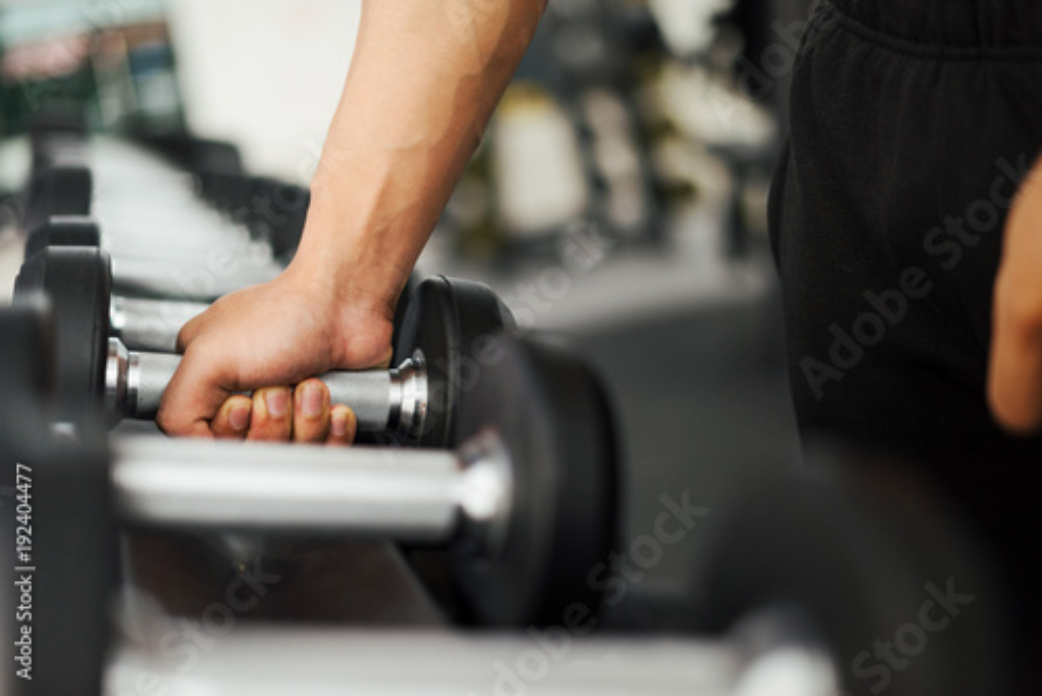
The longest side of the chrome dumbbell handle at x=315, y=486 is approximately 0.177 metres.
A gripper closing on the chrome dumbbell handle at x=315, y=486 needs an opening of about 0.037 metres.
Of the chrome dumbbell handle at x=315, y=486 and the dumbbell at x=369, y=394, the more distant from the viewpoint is the dumbbell.
